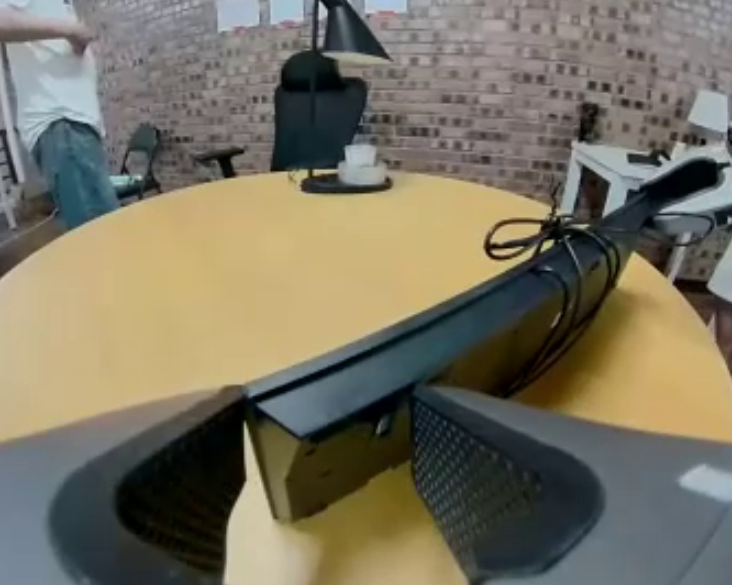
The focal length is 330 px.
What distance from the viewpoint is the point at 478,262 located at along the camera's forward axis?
444 mm

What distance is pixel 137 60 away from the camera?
169.6cm

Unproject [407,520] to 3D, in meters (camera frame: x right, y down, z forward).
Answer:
(0.027, 0.136, 0.186)

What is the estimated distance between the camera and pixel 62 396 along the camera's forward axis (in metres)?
0.22

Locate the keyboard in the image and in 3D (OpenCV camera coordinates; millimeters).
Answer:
(504,308), at (67, 9, 160)

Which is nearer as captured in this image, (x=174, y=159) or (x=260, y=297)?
(x=260, y=297)

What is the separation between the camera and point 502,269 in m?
0.43

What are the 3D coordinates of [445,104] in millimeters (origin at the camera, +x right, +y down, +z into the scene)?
(426, -939, 1508)

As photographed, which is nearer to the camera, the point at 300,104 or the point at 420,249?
the point at 420,249

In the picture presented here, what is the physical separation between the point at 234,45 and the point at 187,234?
1.78 meters

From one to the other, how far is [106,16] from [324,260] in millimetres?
2979

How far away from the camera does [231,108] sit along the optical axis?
1770 mm

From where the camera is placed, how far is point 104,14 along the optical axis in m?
1.51

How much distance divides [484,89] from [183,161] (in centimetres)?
205.1

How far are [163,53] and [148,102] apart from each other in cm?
39.8

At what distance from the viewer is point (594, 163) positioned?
47.07 inches

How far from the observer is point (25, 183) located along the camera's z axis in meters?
2.64

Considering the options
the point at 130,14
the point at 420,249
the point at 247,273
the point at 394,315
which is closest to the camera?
the point at 394,315
